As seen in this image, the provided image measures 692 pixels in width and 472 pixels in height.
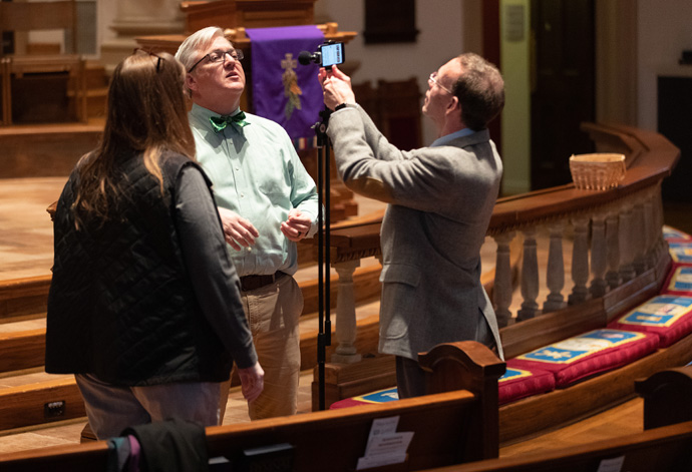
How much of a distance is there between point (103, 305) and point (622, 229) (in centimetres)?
691

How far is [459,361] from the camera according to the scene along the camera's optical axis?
484 centimetres

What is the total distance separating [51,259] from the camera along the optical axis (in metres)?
10.7

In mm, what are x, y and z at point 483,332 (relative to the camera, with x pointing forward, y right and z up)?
(5512, 366, -255)

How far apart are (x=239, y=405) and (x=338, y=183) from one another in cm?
456

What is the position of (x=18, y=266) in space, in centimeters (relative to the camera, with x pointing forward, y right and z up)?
(1031, -162, -15)

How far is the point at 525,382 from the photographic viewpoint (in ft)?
26.7

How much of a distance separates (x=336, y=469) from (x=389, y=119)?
15124mm

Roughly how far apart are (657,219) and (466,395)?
7.46m

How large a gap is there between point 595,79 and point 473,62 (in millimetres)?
15228

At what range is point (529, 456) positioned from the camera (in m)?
4.25

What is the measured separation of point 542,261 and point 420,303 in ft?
29.5

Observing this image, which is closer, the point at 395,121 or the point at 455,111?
the point at 455,111

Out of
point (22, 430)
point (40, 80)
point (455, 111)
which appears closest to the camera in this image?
point (455, 111)

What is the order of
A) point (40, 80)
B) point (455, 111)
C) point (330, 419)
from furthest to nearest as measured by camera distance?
point (40, 80), point (455, 111), point (330, 419)

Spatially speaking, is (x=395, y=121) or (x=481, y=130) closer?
(x=481, y=130)

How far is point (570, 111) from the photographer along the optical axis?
67.3 ft

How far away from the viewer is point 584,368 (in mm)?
8664

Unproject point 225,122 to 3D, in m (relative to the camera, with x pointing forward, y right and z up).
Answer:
(5.71, -0.33, 0.31)

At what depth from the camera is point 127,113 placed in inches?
168

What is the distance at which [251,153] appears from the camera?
5762 mm

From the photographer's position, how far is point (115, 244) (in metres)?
4.25

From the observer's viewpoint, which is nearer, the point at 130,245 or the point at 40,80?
the point at 130,245
